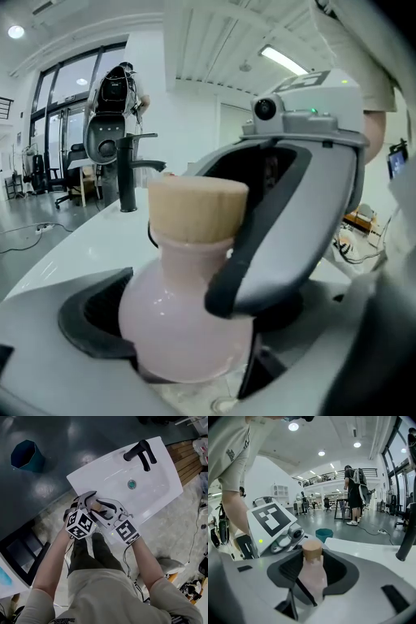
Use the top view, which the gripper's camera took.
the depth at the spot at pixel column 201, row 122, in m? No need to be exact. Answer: approx. 2.52 m
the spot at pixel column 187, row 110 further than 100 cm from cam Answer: yes
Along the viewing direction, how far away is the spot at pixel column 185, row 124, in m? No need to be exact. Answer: approx. 2.43 m
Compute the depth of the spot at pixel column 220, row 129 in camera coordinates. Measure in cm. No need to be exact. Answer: approx. 282 cm
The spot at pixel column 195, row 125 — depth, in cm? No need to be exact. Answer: approx. 251 cm
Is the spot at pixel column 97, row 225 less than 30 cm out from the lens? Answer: yes
